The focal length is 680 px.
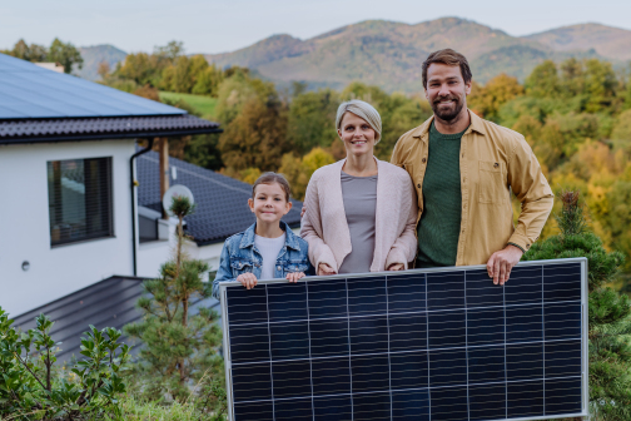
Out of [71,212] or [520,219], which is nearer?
[520,219]

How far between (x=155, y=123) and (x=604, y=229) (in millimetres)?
42313

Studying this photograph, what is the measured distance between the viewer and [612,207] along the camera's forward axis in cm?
4913

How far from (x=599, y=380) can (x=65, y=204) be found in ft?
33.8

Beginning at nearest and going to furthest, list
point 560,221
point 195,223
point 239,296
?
point 239,296 < point 560,221 < point 195,223

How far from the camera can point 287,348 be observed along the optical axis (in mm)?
3272

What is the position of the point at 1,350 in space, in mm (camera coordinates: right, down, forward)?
(-2035, 906, 4474)

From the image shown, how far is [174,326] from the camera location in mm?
5754

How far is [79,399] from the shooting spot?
15.1ft

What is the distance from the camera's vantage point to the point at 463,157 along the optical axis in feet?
11.3

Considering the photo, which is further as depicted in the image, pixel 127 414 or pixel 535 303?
pixel 127 414

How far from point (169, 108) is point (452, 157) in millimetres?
11949

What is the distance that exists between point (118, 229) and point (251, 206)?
34.1 ft

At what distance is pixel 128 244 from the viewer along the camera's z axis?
13550mm

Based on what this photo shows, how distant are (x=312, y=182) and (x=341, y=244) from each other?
1.18 feet

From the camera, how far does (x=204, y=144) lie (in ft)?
219

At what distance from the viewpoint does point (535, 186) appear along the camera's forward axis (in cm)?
346

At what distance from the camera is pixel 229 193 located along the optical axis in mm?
22155

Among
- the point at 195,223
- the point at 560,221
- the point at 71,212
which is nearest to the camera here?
the point at 560,221

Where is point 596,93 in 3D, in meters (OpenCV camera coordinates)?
(32.06, -13.35, 76.68)

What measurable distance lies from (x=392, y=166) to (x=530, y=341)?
111cm

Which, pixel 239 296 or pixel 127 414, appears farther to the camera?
pixel 127 414

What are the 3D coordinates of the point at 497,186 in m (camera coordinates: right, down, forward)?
(0.93, -0.12, 3.44)
